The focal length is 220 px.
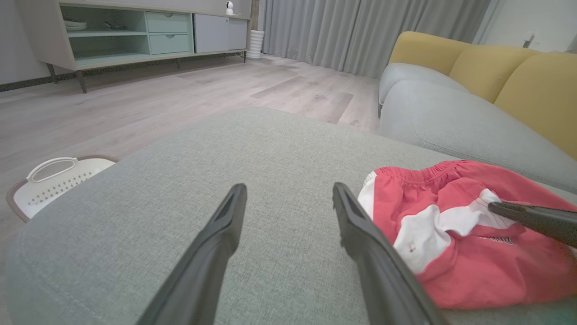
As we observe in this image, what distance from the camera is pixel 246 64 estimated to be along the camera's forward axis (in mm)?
2729

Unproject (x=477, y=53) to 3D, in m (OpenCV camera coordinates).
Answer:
(1.544, -0.974, 1.726)

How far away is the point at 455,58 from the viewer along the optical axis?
2.175 meters

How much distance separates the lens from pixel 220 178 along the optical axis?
10.52 inches

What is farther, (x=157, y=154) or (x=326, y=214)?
(x=157, y=154)

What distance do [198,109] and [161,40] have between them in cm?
82.1

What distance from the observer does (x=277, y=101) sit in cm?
170.9

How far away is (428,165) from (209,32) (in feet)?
7.798

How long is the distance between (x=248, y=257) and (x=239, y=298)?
1.32 inches

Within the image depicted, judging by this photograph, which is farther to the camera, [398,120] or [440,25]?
[440,25]

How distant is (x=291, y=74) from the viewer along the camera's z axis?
105.23 inches

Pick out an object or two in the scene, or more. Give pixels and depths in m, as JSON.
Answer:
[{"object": "garment", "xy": [451, 253], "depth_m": 0.177}]

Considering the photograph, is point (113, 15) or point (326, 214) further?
point (113, 15)

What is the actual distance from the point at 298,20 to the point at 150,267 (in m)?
3.970

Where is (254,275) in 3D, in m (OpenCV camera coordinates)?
(-0.028, 0.085, 0.182)

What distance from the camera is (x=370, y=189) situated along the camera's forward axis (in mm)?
218

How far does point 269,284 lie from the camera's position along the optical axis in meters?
0.177

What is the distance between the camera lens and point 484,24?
252.5cm
